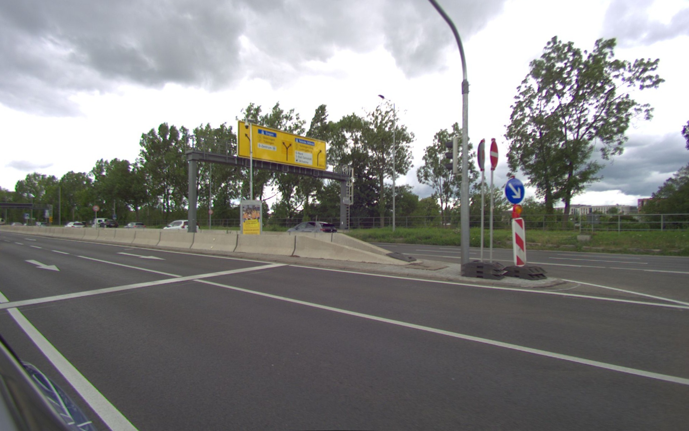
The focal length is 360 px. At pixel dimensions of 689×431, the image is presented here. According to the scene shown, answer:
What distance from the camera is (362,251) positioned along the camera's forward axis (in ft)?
40.9

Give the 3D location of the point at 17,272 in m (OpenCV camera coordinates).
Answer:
(-12.29, 2.14, 13.66)

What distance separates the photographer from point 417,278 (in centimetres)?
891

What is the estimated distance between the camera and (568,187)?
90.6ft

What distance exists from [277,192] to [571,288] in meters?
53.6

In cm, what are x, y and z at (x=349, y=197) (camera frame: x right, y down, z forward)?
(124, -188, 4208)

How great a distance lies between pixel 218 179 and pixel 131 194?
18.4 m

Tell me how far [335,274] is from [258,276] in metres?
2.27

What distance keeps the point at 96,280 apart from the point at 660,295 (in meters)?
13.9

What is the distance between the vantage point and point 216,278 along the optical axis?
1026 centimetres

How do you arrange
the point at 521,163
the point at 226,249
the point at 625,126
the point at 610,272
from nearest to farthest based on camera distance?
the point at 610,272 → the point at 226,249 → the point at 625,126 → the point at 521,163

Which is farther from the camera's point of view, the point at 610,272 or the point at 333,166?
the point at 333,166

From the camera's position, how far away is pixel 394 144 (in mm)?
37231

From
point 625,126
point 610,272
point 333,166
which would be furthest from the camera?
point 333,166

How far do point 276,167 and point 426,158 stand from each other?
15610 mm

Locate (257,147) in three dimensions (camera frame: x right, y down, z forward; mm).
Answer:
(-6007, -4780, 26247)

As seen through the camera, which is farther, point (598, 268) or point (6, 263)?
point (6, 263)

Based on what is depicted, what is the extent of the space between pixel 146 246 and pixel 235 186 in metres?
44.9

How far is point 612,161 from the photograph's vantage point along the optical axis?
28.9m

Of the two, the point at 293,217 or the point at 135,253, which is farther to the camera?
the point at 293,217

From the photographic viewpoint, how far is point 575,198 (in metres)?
27.6

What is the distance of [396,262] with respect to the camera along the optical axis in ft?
35.4

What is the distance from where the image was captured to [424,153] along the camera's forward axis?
37.1 m
